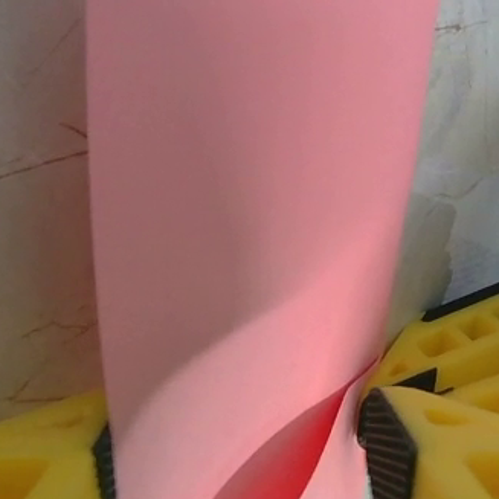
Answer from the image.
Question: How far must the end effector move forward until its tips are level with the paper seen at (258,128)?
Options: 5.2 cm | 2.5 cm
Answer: 2.5 cm

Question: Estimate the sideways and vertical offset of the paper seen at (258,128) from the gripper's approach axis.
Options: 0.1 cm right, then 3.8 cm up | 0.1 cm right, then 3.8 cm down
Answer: 0.1 cm right, then 3.8 cm up

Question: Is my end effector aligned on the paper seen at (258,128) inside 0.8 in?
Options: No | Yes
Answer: No

